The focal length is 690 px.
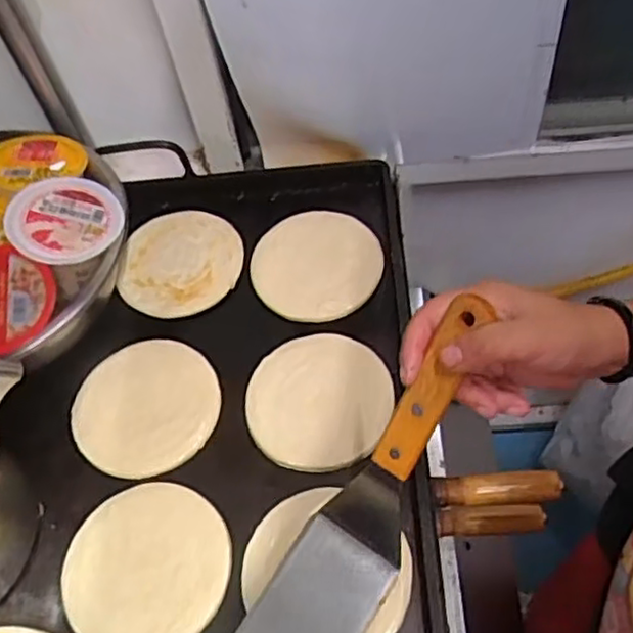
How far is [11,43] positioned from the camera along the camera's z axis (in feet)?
2.100

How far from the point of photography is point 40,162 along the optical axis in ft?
2.121

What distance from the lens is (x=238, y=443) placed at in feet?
1.932

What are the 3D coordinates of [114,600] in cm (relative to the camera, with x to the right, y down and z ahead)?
(-15.0, 21.1, 52.5)

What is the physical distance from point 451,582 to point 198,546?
0.307m

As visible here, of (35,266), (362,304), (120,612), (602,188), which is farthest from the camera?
(602,188)

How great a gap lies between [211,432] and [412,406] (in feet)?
0.835

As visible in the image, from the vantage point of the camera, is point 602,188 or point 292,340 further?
point 602,188

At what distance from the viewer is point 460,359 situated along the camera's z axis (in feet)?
1.191

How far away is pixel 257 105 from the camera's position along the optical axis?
716 millimetres

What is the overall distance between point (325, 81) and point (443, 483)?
410 millimetres

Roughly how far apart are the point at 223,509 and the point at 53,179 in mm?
322

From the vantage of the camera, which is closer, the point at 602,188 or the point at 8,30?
the point at 8,30

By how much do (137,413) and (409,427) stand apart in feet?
0.985

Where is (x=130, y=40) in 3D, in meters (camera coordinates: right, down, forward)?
(-0.175, -0.260, 0.662)

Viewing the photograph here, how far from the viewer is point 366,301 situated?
2.130 ft

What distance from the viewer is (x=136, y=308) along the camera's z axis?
0.669 m

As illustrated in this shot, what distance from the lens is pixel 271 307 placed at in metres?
0.660

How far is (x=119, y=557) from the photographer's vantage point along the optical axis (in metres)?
0.538

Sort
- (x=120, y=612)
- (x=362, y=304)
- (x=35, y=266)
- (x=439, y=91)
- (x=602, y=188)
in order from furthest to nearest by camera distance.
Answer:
(x=602, y=188)
(x=439, y=91)
(x=362, y=304)
(x=35, y=266)
(x=120, y=612)

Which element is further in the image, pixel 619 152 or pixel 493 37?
pixel 619 152

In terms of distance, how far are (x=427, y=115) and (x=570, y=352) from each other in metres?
0.442

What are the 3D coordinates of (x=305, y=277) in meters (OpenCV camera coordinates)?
(-0.010, -0.037, 0.668)
